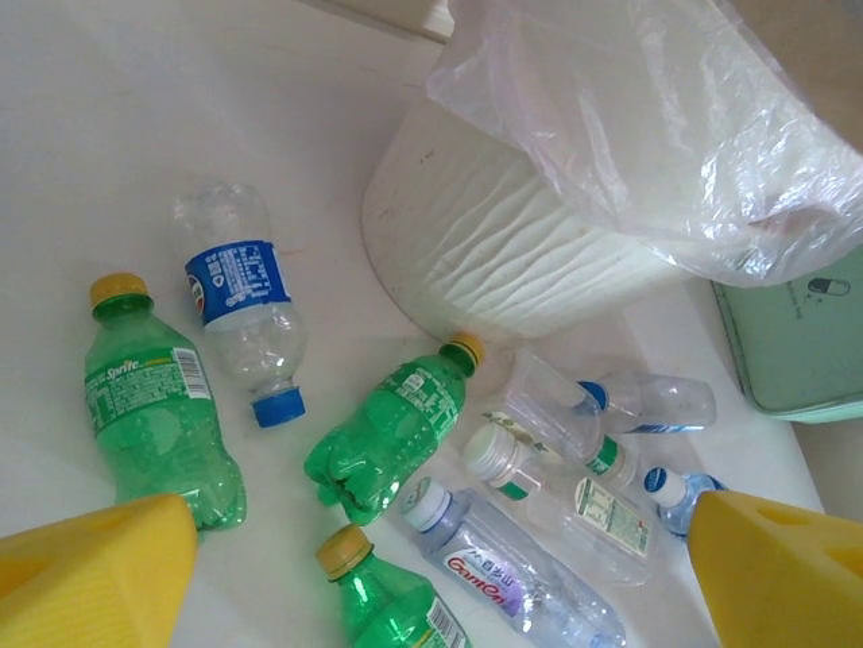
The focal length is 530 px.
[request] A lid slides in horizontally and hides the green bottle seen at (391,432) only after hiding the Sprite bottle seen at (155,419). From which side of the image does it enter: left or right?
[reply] left
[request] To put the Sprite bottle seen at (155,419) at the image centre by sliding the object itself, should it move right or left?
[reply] right
